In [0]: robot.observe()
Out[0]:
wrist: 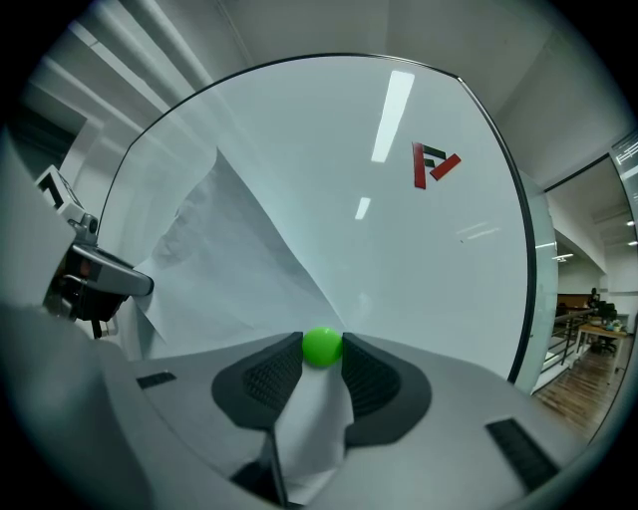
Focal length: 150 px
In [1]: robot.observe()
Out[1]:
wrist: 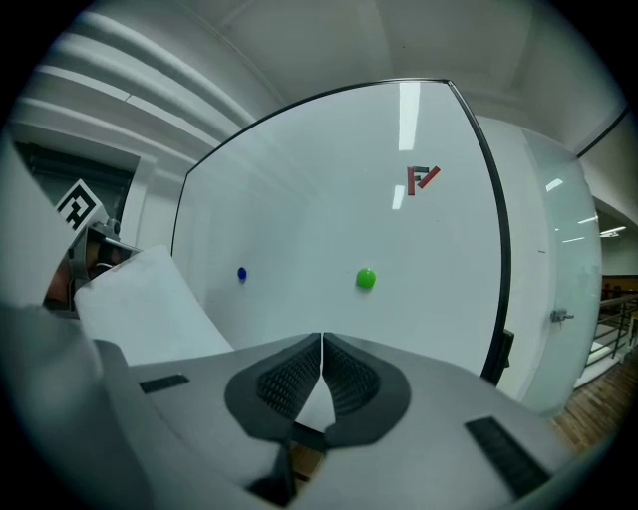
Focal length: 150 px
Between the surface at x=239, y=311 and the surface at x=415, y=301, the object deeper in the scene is the surface at x=239, y=311.
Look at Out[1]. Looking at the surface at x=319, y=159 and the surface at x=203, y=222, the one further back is the surface at x=203, y=222.
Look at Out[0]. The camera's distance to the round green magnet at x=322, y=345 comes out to 104 mm.
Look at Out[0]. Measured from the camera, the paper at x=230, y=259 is 120 mm away.
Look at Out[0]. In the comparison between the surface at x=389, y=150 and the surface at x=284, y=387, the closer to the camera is the surface at x=284, y=387.
